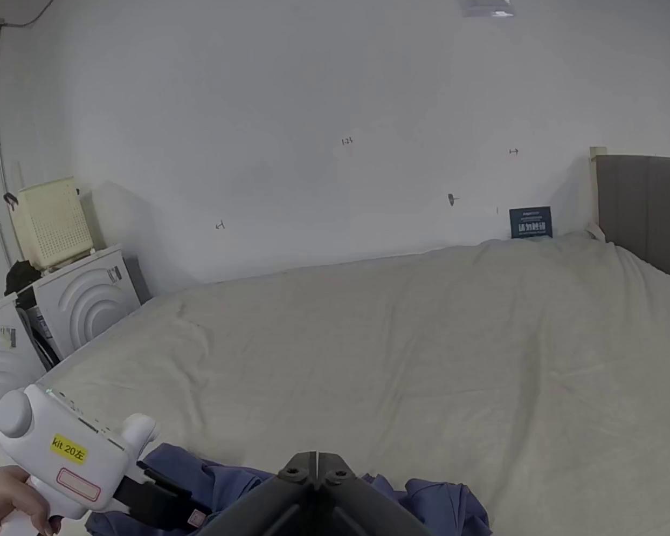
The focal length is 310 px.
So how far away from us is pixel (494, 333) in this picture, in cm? That's 47.7cm.
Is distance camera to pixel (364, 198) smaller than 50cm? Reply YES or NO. NO
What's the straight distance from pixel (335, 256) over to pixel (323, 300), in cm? ~47.6cm
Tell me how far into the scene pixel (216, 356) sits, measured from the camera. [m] Maybe 0.606m.
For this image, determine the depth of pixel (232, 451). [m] About 0.339m from the camera.
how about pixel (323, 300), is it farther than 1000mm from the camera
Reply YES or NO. NO
